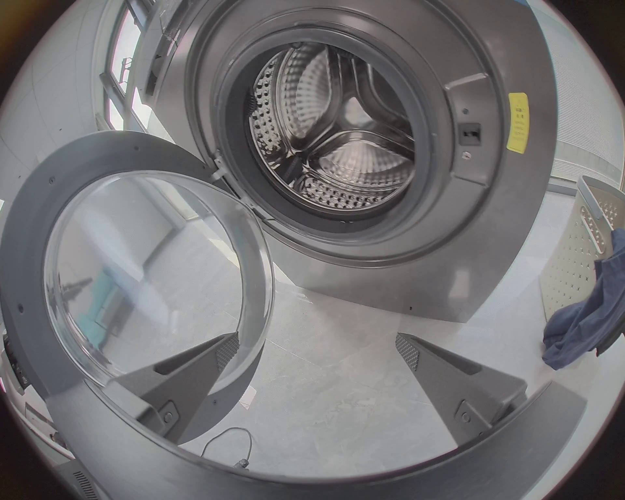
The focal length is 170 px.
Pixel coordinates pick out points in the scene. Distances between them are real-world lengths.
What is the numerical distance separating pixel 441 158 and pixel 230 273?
1090 mm

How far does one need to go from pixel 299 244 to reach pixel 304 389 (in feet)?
1.394

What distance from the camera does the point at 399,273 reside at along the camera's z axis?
301mm

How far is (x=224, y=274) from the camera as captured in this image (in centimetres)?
100.3

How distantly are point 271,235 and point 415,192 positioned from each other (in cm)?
32.8

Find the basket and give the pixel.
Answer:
[580,261]

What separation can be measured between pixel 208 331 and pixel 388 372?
82.3 cm

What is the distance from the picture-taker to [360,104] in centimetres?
31.5

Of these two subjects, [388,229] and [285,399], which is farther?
[285,399]

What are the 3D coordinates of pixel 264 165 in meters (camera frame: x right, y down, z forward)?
(-0.101, -0.176, 0.325)

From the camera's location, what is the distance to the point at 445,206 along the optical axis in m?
0.167

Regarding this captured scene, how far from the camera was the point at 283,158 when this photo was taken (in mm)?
495

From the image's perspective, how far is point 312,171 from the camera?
0.538 meters

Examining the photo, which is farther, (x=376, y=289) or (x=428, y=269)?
(x=376, y=289)

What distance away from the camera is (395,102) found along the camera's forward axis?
0.905 feet

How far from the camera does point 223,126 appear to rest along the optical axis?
0.675 ft

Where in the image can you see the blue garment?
(589, 319)

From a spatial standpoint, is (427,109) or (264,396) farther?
(264,396)

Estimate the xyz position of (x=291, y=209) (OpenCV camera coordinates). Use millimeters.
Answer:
(-44, -85, 353)
